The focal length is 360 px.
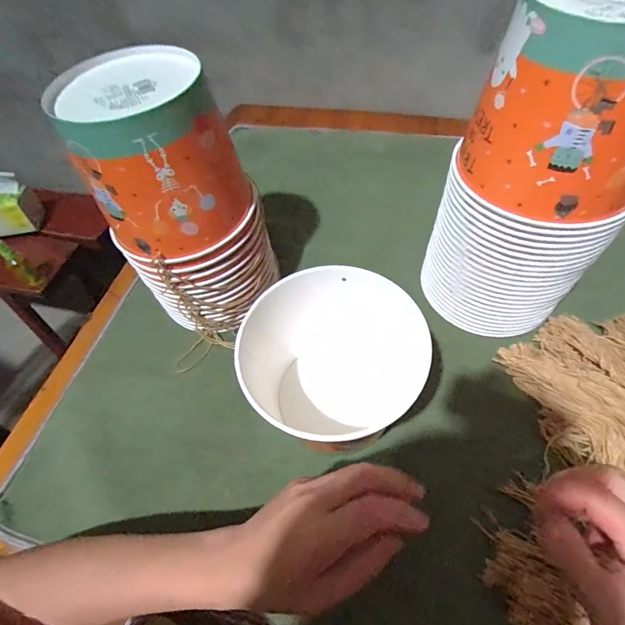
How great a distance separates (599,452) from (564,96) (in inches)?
12.77

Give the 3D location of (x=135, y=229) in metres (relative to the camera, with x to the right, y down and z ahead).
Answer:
(-0.166, -0.077, 0.342)

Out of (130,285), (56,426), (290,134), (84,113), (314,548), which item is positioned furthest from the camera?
(290,134)

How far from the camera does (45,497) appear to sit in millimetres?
377

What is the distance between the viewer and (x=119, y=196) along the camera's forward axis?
1.030ft

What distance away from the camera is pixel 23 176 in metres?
0.901

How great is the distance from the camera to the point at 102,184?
12.06 inches

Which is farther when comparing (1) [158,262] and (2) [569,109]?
(1) [158,262]

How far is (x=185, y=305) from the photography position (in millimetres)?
424

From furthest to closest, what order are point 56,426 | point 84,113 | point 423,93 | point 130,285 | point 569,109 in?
point 423,93 > point 130,285 > point 56,426 > point 84,113 > point 569,109

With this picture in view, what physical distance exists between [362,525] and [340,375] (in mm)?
183

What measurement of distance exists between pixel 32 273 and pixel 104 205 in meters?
0.673

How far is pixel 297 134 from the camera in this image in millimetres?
611

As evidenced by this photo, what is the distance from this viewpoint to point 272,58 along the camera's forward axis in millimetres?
722

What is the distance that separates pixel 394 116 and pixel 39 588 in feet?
3.135

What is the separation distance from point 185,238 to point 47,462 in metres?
0.287

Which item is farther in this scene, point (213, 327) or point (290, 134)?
point (290, 134)

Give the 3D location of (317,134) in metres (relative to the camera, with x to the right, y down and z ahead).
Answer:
(0.008, -0.302, 0.620)

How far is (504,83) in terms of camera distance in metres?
0.276

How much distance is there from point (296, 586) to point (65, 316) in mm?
1306

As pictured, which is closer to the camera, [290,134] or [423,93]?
[290,134]

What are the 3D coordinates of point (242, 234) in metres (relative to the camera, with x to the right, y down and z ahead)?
(-0.075, -0.084, 0.393)

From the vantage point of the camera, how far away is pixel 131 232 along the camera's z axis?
0.345 metres
